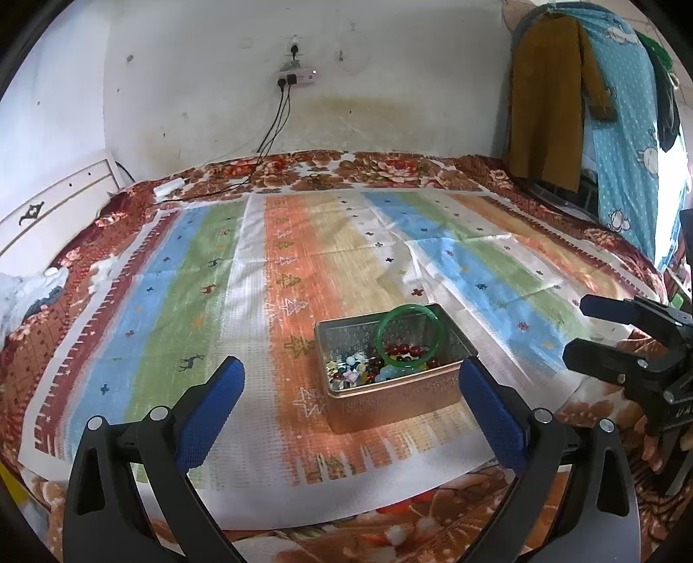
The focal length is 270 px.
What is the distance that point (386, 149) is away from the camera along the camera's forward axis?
116.7 centimetres

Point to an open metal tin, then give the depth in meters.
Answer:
(392, 402), 0.214 meters

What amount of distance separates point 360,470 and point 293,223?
0.569 metres

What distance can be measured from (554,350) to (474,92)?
140.2 centimetres

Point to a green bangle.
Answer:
[409, 333]

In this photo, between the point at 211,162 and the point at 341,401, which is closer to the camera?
the point at 341,401

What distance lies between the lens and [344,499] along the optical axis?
170 millimetres

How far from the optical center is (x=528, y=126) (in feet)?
3.011

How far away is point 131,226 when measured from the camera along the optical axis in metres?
0.634

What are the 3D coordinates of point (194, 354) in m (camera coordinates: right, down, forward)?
(-0.198, 0.087, 0.287)

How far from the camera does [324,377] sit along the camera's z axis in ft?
0.680

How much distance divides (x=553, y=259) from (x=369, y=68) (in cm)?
108.5

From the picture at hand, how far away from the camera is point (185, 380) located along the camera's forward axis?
0.829 ft

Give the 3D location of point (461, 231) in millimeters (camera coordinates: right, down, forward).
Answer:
(287, -141, 640)

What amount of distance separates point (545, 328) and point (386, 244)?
0.356m

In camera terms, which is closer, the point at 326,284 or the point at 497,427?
the point at 497,427

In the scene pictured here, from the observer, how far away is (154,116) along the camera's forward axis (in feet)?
2.566

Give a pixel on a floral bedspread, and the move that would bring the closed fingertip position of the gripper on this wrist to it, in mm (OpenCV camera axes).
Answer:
(390,166), offset (168, -553, 936)

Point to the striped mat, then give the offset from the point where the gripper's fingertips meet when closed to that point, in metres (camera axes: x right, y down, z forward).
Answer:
(259, 277), offset (-0.158, -0.050, 0.313)

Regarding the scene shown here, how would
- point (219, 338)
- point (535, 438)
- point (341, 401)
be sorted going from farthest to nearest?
1. point (219, 338)
2. point (341, 401)
3. point (535, 438)

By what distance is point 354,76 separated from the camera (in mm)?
925
